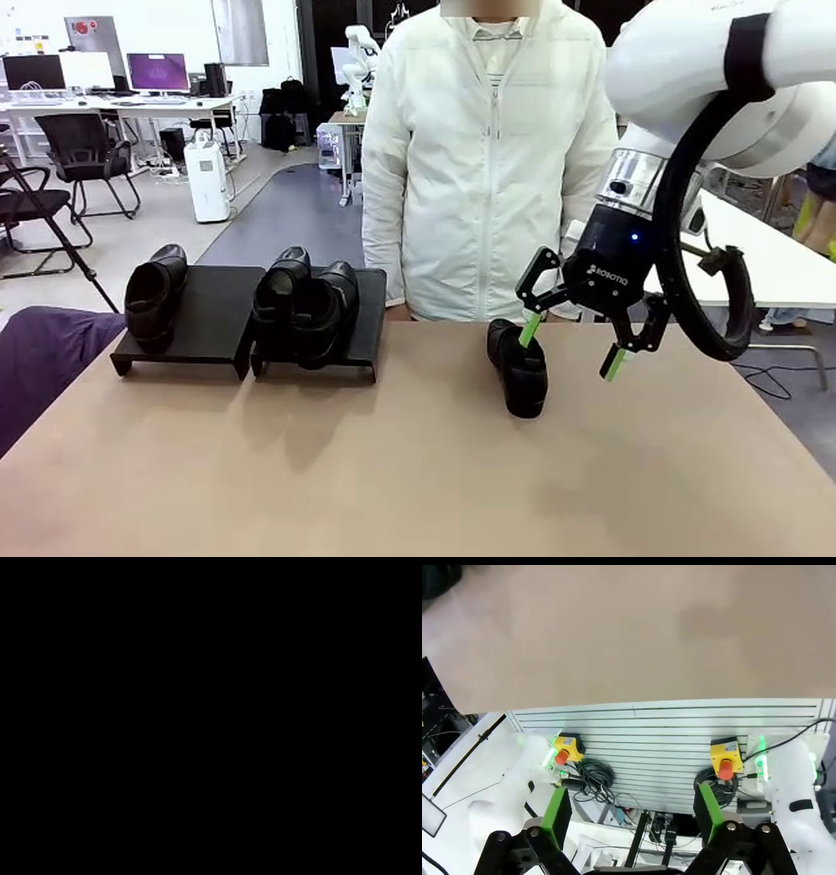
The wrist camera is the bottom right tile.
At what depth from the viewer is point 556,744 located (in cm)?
74.1

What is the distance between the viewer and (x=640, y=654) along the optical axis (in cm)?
36.4

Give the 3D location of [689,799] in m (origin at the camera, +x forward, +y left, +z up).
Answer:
(0.800, -0.219, -0.277)

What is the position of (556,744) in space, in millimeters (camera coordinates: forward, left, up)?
(739, 232, -71)

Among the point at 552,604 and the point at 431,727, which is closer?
the point at 552,604

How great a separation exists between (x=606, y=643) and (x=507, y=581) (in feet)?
0.75

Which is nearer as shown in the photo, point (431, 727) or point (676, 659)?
point (676, 659)

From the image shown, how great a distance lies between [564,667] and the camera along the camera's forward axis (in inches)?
16.74

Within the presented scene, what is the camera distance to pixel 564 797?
0.13 meters

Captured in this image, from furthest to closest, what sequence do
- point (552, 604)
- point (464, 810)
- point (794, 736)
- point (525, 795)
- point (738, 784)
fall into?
point (464, 810) > point (525, 795) > point (738, 784) > point (794, 736) > point (552, 604)

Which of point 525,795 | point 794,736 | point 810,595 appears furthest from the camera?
point 525,795

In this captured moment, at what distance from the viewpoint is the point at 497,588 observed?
1.135ft

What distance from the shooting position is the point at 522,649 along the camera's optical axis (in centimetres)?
42.8

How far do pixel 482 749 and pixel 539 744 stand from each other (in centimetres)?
50.1

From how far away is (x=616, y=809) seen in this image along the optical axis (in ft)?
3.28

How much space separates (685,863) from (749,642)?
0.97 metres

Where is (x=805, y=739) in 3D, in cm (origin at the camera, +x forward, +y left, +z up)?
(47.9, -45.5, -4.1)

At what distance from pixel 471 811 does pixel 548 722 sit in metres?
0.41

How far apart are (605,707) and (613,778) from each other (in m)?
0.31

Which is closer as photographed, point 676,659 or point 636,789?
point 676,659

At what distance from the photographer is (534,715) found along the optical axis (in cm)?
77.7

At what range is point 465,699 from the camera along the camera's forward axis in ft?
2.00

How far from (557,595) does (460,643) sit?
34.1cm
